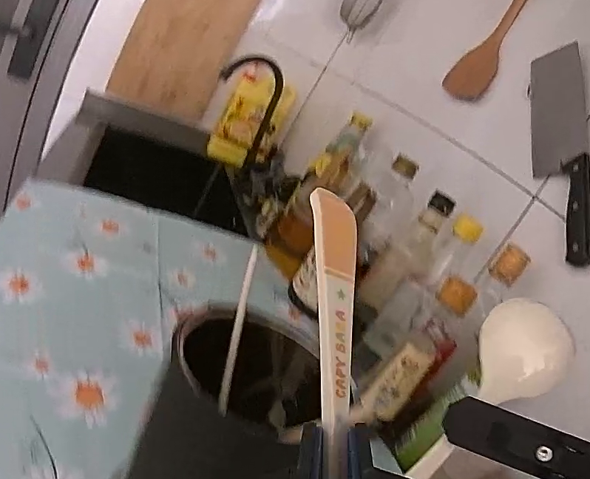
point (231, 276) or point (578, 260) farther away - point (231, 276)
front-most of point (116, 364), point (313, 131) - point (116, 364)
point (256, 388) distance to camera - 281 mm
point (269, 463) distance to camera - 196 mm
